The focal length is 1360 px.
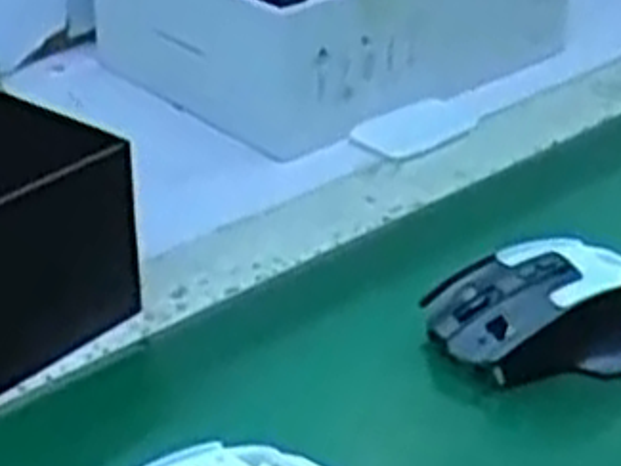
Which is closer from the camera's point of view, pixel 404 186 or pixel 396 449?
pixel 396 449

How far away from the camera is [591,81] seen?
33.66 inches

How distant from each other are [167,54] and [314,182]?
0.137 metres

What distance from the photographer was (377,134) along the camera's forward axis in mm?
753

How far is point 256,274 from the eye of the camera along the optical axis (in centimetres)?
64.5

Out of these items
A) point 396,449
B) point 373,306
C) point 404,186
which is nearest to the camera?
point 396,449

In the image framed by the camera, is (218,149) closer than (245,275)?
No

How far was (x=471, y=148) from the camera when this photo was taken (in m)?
0.753

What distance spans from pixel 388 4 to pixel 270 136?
0.099 metres

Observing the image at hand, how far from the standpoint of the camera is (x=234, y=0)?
2.406ft

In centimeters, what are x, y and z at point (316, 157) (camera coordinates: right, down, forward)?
(0.3, -4.2, 74.8)

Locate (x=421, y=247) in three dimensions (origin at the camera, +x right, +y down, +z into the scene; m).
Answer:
(0.052, 0.007, 0.645)

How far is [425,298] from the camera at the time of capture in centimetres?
59.9

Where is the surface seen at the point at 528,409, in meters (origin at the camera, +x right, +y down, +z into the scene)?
(0.089, 0.072, 0.561)

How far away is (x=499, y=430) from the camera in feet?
1.811

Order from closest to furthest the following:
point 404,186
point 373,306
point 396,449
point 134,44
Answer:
point 396,449 → point 373,306 → point 404,186 → point 134,44

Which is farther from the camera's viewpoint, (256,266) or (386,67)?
(386,67)

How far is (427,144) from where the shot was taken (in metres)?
0.755

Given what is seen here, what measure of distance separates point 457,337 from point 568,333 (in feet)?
0.149

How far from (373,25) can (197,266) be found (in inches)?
7.29

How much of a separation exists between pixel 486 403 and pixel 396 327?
0.187ft

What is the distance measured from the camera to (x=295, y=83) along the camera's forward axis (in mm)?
751

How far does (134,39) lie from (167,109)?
55mm
